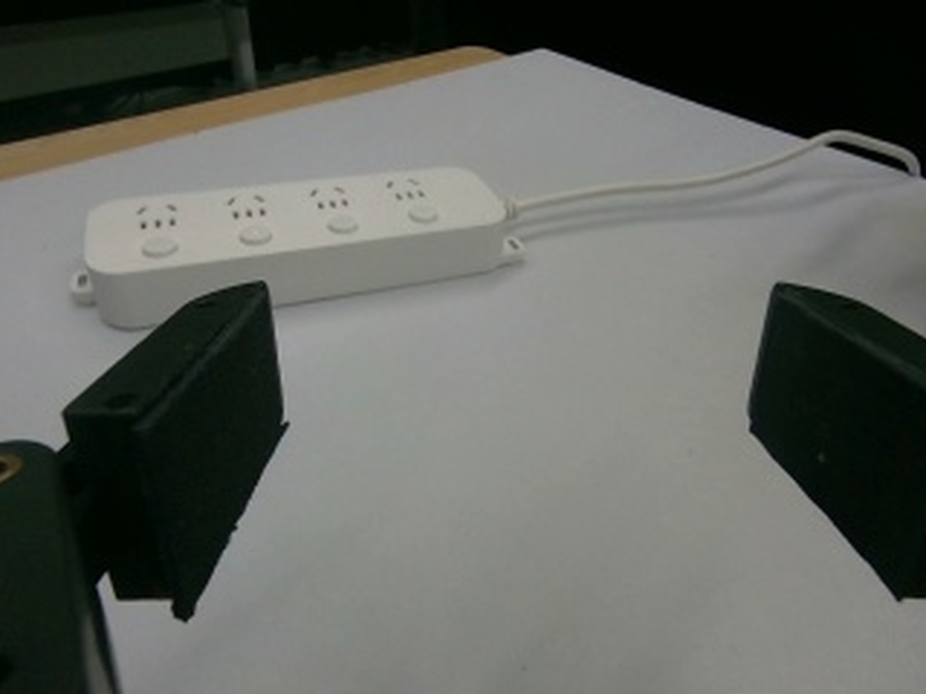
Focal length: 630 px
1. The power strip at <293, 238> — depth? Give it in centimeters. Return JSON.
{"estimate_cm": 30.2}
2. So how long's the power strip at <293, 238>? Give it in centimeters. Return JSON.
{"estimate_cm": 19.6}
